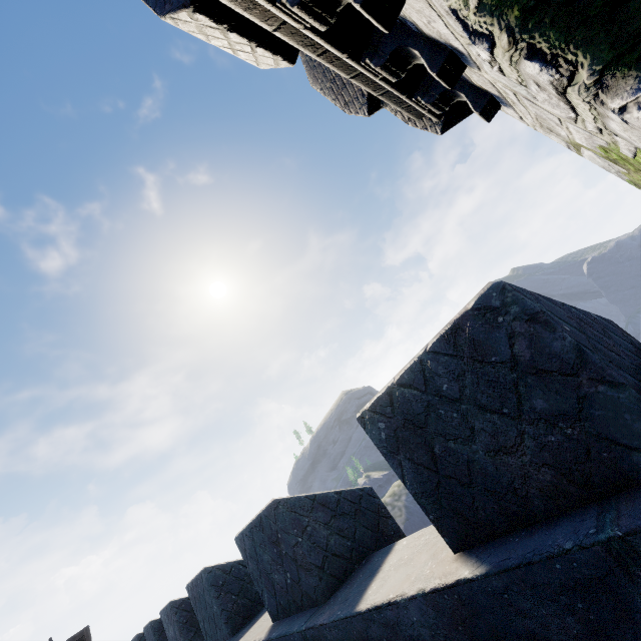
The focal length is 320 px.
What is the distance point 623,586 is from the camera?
1152mm

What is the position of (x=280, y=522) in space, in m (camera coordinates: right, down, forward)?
(-0.40, 2.02, 3.21)

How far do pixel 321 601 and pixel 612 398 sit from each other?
3.02 m

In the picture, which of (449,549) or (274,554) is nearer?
(449,549)

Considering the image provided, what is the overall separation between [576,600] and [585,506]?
1.19 feet

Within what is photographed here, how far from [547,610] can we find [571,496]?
1.55 feet

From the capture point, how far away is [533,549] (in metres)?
1.41

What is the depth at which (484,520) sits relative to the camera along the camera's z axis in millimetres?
1759

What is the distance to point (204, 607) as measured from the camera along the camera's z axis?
17.1ft

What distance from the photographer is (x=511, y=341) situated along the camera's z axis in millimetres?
1536

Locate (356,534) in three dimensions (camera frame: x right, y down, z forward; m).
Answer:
(0.38, 2.29, 3.43)

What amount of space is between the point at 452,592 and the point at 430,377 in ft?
3.57

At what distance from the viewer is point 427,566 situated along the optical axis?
2045mm

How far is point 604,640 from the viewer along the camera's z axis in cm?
122

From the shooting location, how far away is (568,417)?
1424 mm

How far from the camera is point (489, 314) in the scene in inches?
62.5

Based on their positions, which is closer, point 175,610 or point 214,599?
point 214,599

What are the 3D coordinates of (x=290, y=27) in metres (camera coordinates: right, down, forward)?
(-0.25, -2.52, 2.75)

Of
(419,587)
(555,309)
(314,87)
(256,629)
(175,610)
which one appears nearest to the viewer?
(555,309)

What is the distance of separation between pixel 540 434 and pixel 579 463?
0.17 m

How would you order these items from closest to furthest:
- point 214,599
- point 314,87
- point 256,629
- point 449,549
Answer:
point 449,549 → point 256,629 → point 214,599 → point 314,87

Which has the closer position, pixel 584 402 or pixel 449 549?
pixel 584 402

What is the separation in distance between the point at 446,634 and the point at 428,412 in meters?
1.15
